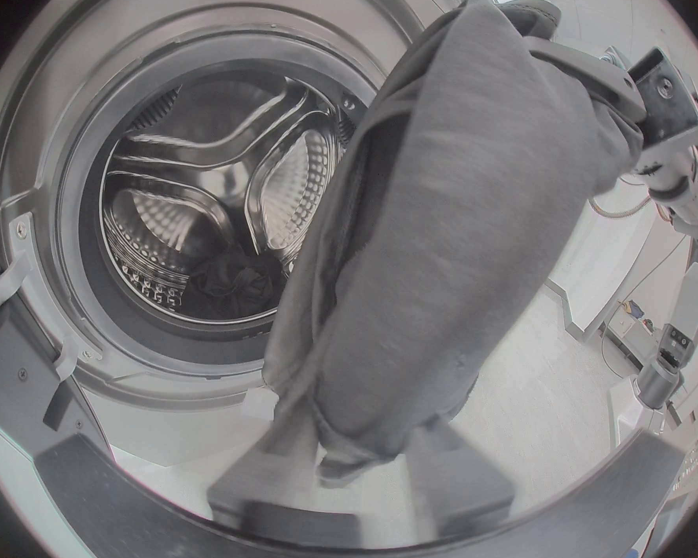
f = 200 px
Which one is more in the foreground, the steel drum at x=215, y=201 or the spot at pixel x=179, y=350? the spot at pixel x=179, y=350
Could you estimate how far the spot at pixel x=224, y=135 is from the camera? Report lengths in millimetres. 270 millimetres
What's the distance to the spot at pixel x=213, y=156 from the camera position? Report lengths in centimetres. 27.6 centimetres
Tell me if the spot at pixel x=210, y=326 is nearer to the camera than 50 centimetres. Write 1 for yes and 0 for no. 1
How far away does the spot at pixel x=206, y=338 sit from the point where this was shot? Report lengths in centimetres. 21.8 centimetres
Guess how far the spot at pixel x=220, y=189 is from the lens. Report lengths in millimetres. 319 millimetres
